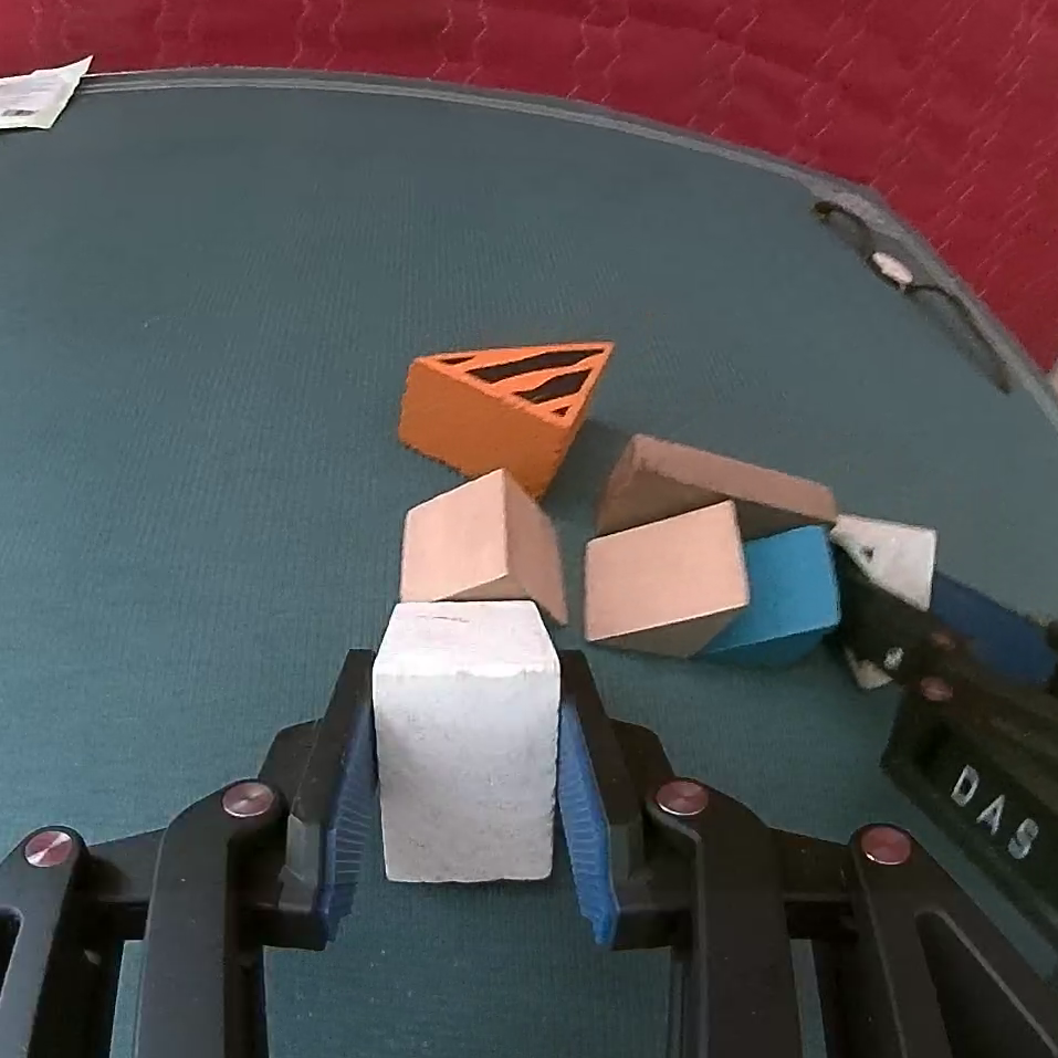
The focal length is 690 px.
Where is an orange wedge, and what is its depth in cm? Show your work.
Location: (503, 412)
Edge pixels: (410, 366), (582, 424)
Span in pixels = sqrt((582 - 410)^2 + (424 - 366)^2) = 182 px
Physical span ≈ 4.4 cm
Distance = focal length * physical span / span in pixels = 690 * 4.4 / 182 = 16.7 cm
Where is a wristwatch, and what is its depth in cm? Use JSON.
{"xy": [901, 269], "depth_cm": 35.8}
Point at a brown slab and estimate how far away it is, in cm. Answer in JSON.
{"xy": [713, 484], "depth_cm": 15.9}
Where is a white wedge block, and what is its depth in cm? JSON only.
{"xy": [464, 739], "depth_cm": 10.9}
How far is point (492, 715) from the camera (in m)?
0.109
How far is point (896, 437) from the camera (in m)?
0.245
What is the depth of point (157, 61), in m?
0.369
